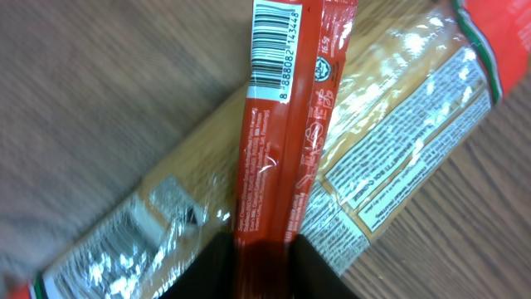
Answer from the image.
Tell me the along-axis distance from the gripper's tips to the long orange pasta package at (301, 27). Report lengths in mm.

12 mm

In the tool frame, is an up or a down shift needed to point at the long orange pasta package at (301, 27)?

up

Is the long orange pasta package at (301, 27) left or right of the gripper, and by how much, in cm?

1.1 cm right

